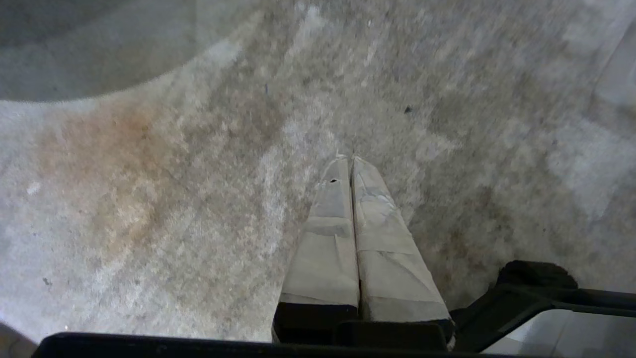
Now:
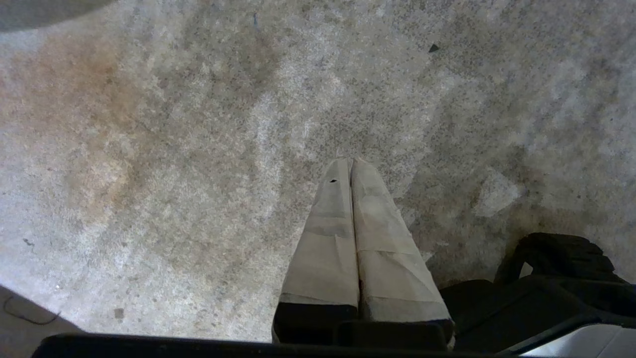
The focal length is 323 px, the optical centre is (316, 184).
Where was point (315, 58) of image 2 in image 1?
[314, 118]
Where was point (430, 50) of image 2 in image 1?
[405, 111]
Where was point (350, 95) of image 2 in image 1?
[342, 146]
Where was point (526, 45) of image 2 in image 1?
[480, 107]
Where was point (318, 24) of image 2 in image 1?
[316, 92]
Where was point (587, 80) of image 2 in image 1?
[531, 133]
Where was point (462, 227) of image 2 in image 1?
[447, 261]
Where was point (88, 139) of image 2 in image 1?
[119, 185]
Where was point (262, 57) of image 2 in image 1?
[271, 117]
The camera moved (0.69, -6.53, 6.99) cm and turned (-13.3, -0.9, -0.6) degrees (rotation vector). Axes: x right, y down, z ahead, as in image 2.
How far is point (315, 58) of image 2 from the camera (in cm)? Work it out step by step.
In image 1: (314, 118)
Lens distortion: small
With the camera's turn undone = (314, 118) rotated by (13.3, 0.9, 0.6) degrees = (320, 34)
Parallax in y = 34 - 58 = -24 px
Pixels from centre = 34 - 184 = -150 px
Depth = (focal length * move down - pixels from centre * move ahead) / parallax = (323 * (-6.53) - (-150) * 6.99) / (-24) = (-2109.19 - (-1048.5)) / (-24) = -1060.69 / (-24) = 44.2 cm
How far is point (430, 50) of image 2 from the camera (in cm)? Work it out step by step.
In image 1: (405, 111)
Lens distortion: small
With the camera's turn undone = (405, 111) rotated by (13.3, 0.9, 0.6) degrees = (420, 27)
Parallax in y = 27 - 50 = -23 px
Pixels from centre = 27 - 184 = -157 px
Depth = (focal length * move down - pixels from centre * move ahead) / parallax = (323 * (-6.53) - (-157) * 6.99) / (-23) = (-2109.19 - (-1097.43)) / (-23) = -1011.76 / (-23) = 44.0 cm
